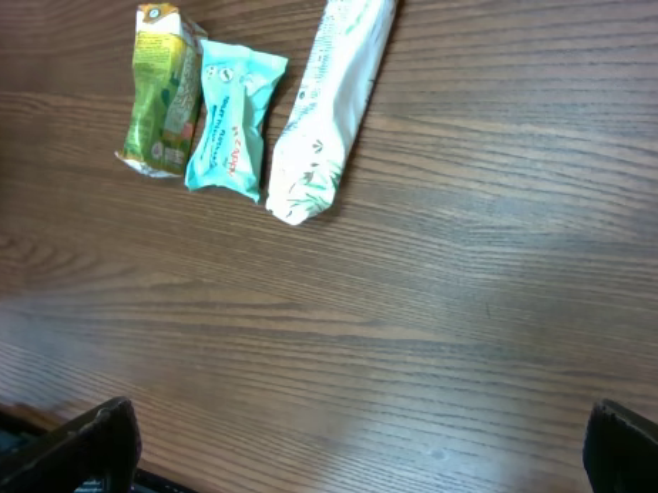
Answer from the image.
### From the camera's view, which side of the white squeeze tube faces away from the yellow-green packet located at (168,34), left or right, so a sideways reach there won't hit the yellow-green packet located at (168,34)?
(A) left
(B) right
B

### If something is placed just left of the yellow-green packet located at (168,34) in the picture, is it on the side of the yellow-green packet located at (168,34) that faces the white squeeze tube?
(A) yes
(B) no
B

